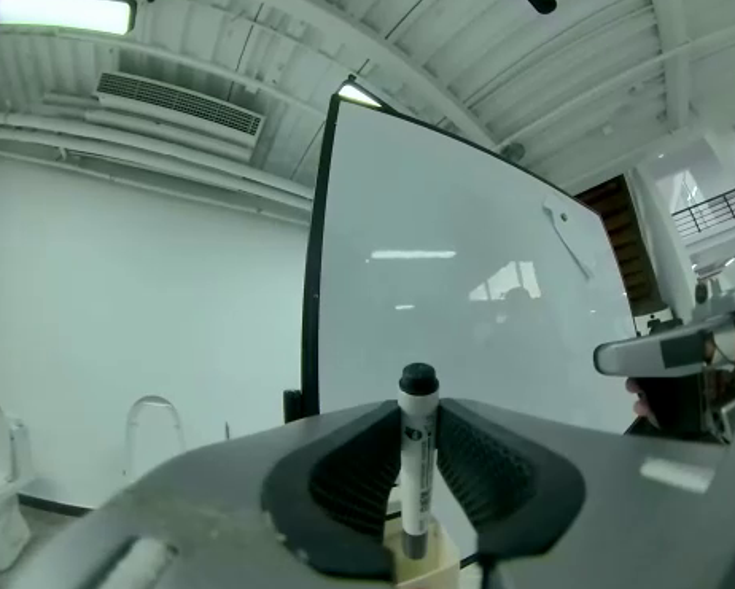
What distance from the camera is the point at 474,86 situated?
1.118 m

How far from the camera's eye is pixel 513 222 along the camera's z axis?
48.5cm

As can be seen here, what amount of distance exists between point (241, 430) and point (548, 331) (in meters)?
2.014

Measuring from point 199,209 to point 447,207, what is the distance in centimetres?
209.3

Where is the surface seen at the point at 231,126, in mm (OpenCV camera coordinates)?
(-948, -1081, 1316)

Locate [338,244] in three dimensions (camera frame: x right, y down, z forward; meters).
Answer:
(-0.042, -0.070, 0.334)

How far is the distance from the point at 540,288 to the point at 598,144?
2256 mm

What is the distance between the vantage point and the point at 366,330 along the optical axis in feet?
1.036

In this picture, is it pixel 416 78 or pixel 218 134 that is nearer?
pixel 416 78

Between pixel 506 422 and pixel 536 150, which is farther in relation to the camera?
pixel 536 150

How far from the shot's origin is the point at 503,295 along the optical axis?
412mm

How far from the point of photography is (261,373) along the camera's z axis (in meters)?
1.797

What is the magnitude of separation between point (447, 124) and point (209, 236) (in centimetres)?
201.2

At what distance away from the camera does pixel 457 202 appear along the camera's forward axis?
1.445 ft

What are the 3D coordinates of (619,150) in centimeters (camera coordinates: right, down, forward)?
(230.0, -133.6, 124.8)

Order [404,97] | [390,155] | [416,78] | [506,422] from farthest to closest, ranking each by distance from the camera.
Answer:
[404,97]
[416,78]
[390,155]
[506,422]

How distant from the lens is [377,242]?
1.170 feet

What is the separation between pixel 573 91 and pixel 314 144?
1973mm

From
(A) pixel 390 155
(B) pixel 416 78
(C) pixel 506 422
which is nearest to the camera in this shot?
(C) pixel 506 422

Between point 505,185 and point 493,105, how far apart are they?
52.52 inches

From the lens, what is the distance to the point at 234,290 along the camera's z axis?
1812 mm

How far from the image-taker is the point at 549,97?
1.050 metres

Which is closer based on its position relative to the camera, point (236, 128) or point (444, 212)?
point (444, 212)
